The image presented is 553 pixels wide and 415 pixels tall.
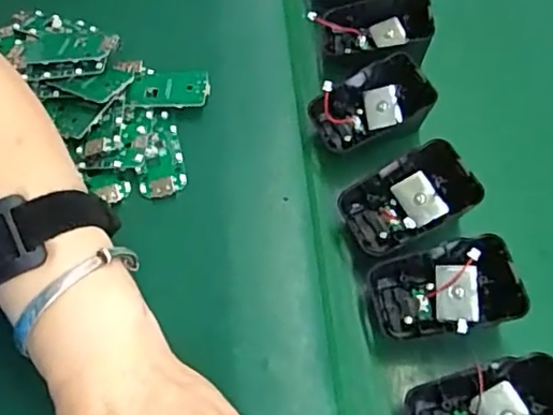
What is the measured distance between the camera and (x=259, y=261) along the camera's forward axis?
0.346 m

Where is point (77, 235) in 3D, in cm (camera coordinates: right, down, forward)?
(-9.1, 1.3, 27.2)

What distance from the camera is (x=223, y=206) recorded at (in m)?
0.362

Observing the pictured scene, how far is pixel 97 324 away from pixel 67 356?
0.057 feet

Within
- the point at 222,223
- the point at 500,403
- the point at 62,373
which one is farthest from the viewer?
the point at 222,223

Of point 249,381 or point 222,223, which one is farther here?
point 222,223

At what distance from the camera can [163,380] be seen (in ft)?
0.860

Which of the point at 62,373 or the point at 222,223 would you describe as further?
the point at 222,223

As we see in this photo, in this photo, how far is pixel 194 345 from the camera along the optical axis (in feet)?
1.062

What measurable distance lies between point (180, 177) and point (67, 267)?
115mm

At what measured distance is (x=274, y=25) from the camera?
0.429m

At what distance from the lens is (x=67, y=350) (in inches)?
9.96

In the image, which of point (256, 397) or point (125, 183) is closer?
point (256, 397)

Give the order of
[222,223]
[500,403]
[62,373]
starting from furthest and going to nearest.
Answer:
[222,223], [500,403], [62,373]

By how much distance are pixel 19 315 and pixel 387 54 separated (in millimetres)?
256

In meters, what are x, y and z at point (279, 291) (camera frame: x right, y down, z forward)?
(0.001, 0.045, 0.339)

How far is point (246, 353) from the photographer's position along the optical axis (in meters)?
0.323

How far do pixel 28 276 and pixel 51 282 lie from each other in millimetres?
10

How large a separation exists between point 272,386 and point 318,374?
0.024 metres

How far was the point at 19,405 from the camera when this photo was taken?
30.7 cm

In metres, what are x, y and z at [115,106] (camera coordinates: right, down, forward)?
(-0.103, -0.065, 0.377)

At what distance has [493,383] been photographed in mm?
305

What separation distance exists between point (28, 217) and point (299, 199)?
159 mm
